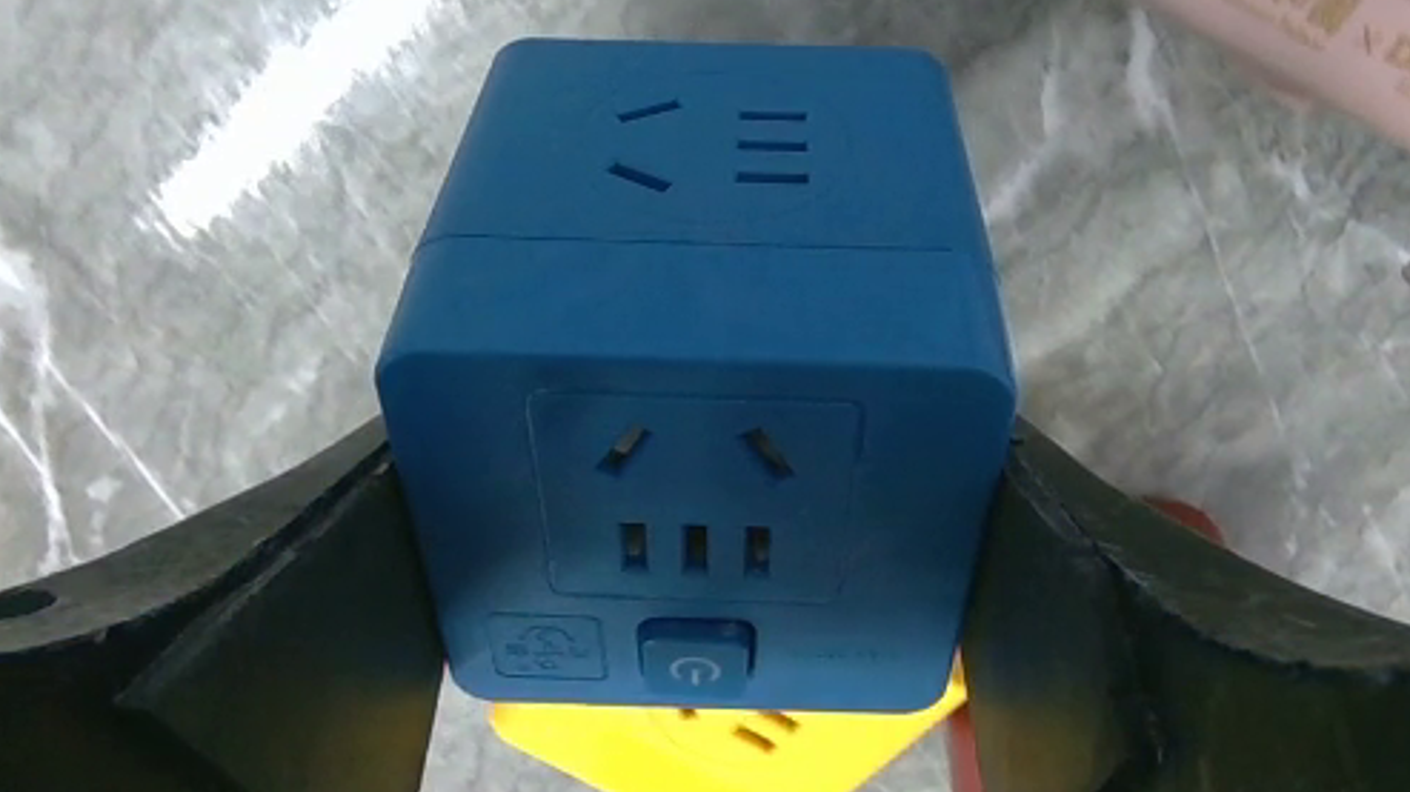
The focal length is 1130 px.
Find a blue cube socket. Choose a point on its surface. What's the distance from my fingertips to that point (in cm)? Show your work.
Where the fingertips would meet: at (705, 409), depth ~ 14.9 cm
Blue cube socket: at (696, 247), depth ~ 11.0 cm
Ahead = object depth - fingertip depth = 11.0 - 14.9 = -3.9 cm
Right of the fingertips ~ 0.1 cm
Down from the fingertips ~ -2.1 cm
Total distance = sqrt(ahead**2 + right**2 + down**2) = sqrt((-3.9)**2 + 0.1**2 + (-2.1)**2) = 4.4 cm
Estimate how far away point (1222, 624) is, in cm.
7.1
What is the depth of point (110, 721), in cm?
6.6
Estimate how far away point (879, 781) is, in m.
0.28
